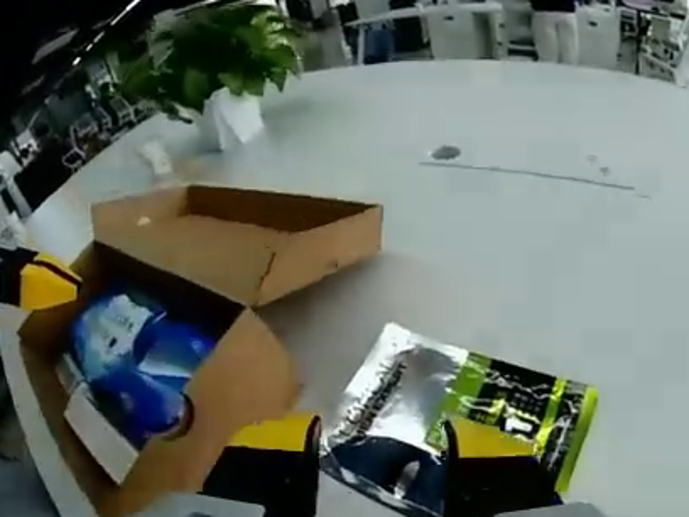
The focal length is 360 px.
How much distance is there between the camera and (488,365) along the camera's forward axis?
220 millimetres

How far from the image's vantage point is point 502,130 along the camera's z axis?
466mm

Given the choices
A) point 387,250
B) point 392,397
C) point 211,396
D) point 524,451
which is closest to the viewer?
point 524,451

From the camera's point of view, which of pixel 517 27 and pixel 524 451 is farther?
pixel 517 27

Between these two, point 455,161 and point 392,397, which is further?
point 455,161

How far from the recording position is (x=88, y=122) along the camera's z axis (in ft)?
14.549

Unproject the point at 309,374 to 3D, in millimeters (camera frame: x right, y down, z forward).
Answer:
(-27, 86, 257)

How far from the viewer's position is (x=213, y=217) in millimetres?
436

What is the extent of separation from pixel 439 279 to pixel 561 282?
0.340ft

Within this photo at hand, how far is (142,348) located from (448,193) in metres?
0.338

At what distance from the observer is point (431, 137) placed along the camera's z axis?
1.627 ft

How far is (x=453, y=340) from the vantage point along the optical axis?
24.6cm

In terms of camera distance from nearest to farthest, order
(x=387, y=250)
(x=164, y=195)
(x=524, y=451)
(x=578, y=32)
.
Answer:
(x=524, y=451) → (x=387, y=250) → (x=164, y=195) → (x=578, y=32)

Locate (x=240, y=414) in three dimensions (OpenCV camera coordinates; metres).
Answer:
(-0.063, 0.093, 0.193)

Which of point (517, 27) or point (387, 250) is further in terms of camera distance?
point (517, 27)

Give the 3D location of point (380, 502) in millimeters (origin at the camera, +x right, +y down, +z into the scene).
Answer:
(18, 144, 175)

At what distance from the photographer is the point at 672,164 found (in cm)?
31.3

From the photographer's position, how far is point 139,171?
0.816 meters

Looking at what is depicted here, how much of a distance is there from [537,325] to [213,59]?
635 mm

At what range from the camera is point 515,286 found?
26.3 centimetres

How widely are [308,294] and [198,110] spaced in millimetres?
399

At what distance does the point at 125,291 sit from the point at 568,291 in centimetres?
43.4

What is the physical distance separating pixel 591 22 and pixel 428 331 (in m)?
2.991
